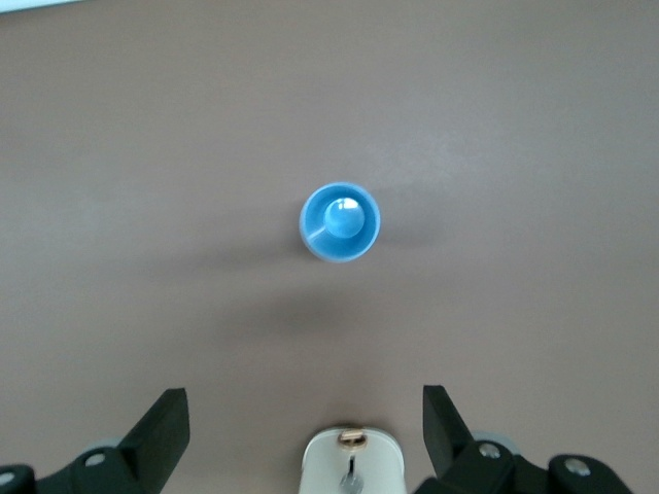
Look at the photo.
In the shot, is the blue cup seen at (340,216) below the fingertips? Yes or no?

No.

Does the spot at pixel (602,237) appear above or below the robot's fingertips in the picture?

Above.

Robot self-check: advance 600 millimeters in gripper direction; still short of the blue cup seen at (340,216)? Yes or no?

No.

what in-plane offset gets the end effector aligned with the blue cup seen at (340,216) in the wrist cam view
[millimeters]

24 millimeters to the right; 60 millimeters up.

